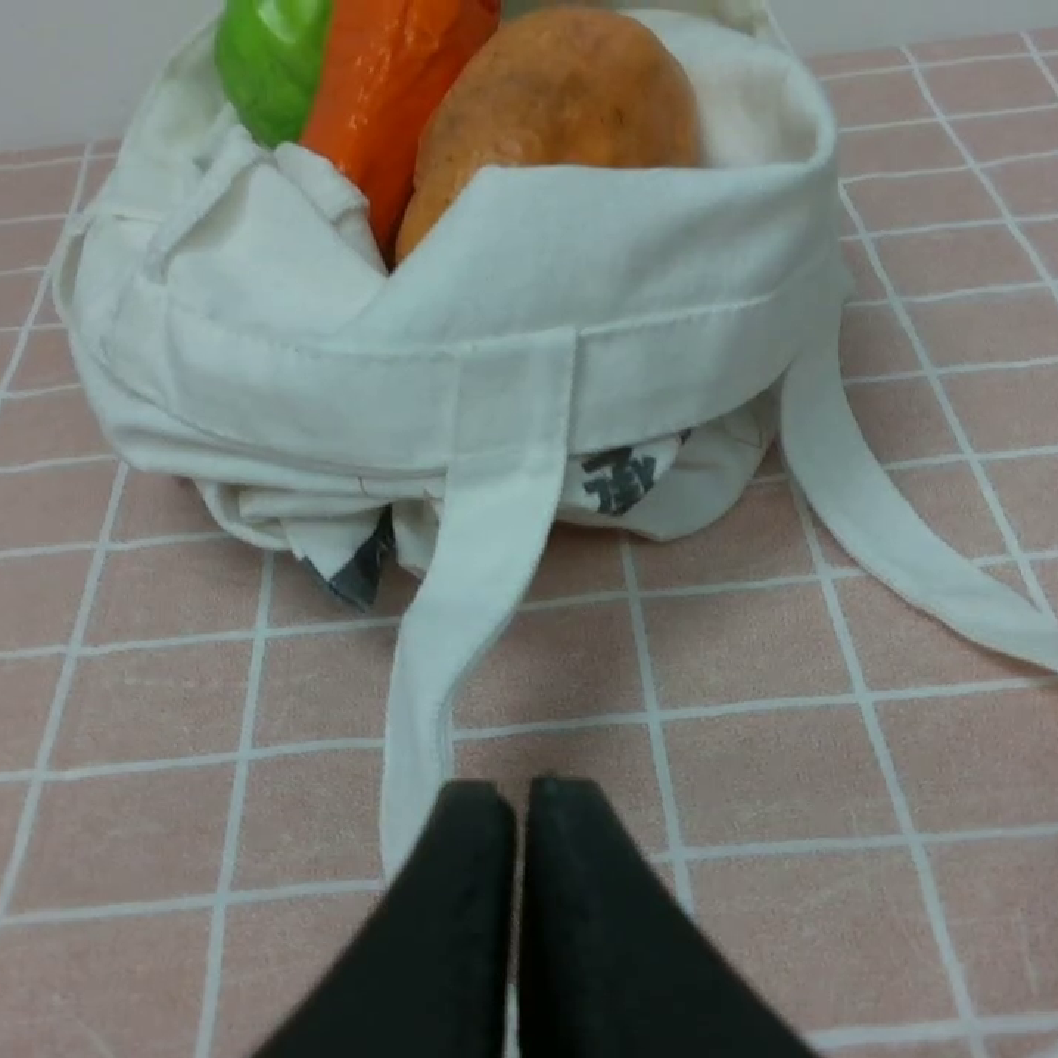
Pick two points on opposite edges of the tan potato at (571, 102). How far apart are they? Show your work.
Real span ≈ 6.5 cm
Edge pixels: (419, 152), (681, 67)
Apparent span = √((681 - 419)² + (152 - 67)²) = 275 px
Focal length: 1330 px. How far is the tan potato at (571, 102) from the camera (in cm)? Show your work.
Distance from the camera = focal length × real span / apparent span = 1330 × 6.5 / 275 = 31.4 cm
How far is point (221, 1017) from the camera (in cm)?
25.8
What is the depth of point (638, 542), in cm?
35.3
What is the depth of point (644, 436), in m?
0.286
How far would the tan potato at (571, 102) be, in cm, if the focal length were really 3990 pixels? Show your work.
Distance from the camera = focal length × real span / apparent span = 3990 × 6.5 / 275 = 94.3 cm
